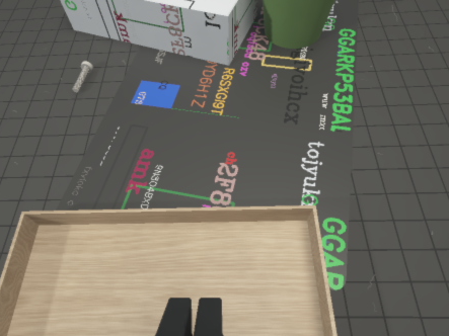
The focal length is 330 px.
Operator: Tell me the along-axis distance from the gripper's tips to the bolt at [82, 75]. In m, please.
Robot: approx. 0.216 m
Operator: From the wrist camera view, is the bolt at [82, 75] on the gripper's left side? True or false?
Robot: true
